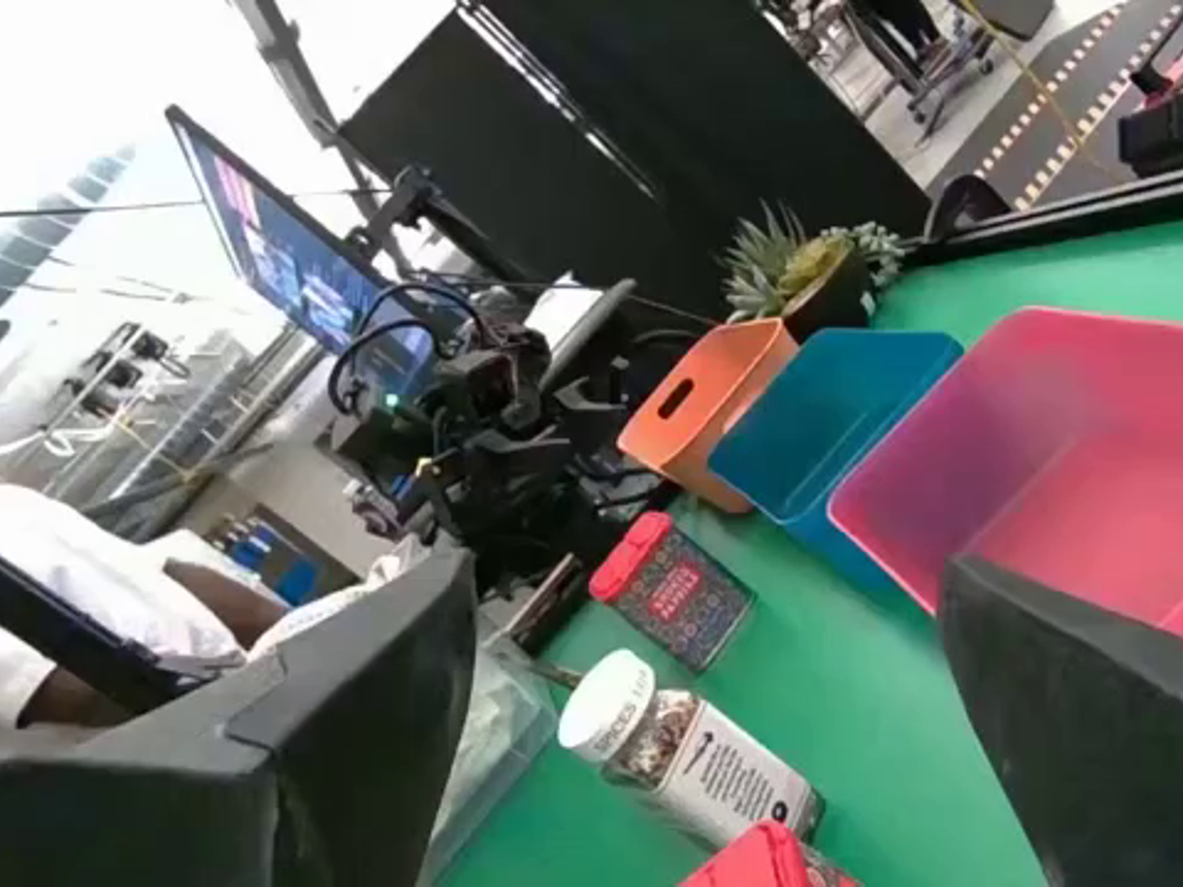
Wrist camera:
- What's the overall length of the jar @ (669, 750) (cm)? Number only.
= 11.3
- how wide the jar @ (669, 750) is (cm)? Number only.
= 4.1
